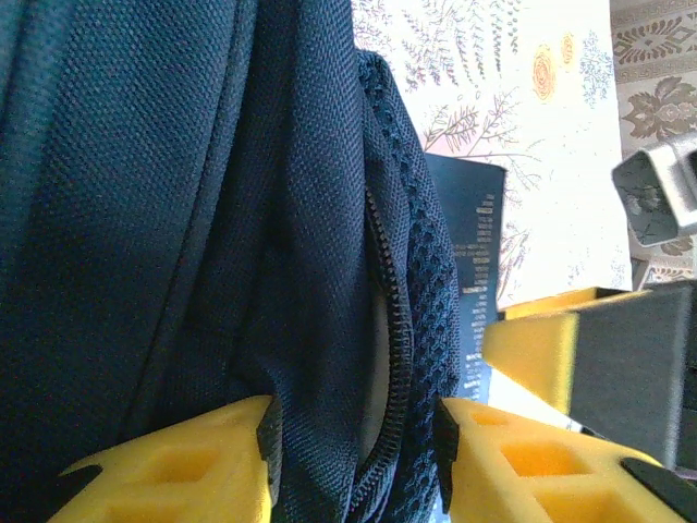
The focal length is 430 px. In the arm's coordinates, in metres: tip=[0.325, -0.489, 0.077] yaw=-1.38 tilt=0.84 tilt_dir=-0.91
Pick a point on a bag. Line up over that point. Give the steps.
Bag: at (219, 201)
Where the gripper would land: (360, 417)
Gap right in the picture ≈ -0.025 m
Gap up in the picture ≈ 0.048 m
Picture right, in the arm's axes = (cos(yaw), sin(yaw)) = (cos(-1.38), sin(-1.38)) = (0.190, -0.982)
Picture up, in the arm's axes = (-sin(yaw), cos(yaw)) = (0.982, 0.190)
Move = gap right * picture right + gap up * picture up = -0.025 * (0.190, -0.982) + 0.048 * (0.982, 0.190) = (0.042, 0.034) m
Goal = tip + move = (0.325, -0.489) + (0.042, 0.034) = (0.367, -0.455) m
Length of the move = sqrt(0.042^2 + 0.034^2) = 0.054 m
Lined up before moving (within 0.02 m)? 0.054 >= 0.02, so no
